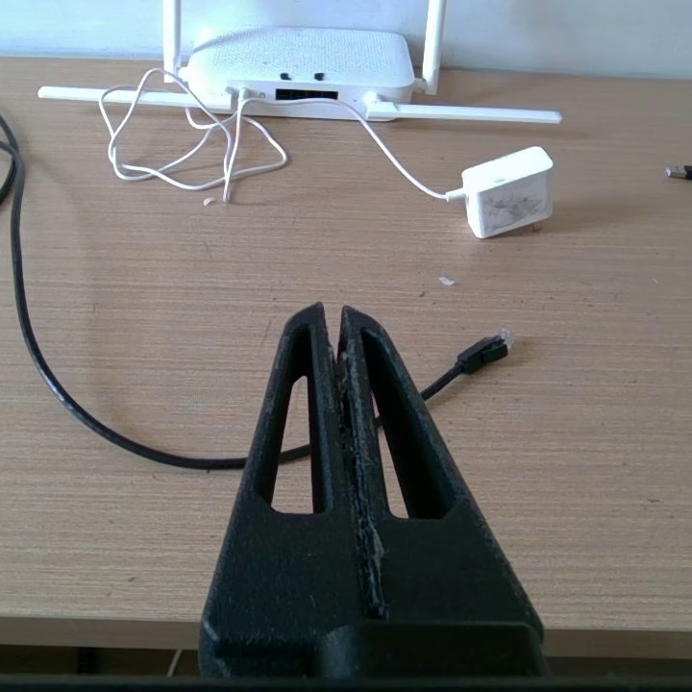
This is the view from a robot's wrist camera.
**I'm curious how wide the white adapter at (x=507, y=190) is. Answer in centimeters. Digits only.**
6.0

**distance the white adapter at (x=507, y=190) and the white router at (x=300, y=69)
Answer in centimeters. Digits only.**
24.5

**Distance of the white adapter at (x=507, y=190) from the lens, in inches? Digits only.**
16.9

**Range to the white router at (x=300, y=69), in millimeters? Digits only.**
571

